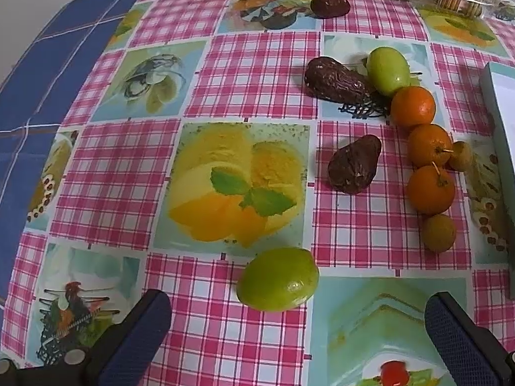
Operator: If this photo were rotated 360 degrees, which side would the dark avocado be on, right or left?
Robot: right
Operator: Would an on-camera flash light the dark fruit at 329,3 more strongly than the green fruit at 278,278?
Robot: no
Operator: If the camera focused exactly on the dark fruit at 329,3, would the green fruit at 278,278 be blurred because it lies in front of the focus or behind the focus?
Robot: in front of the focus
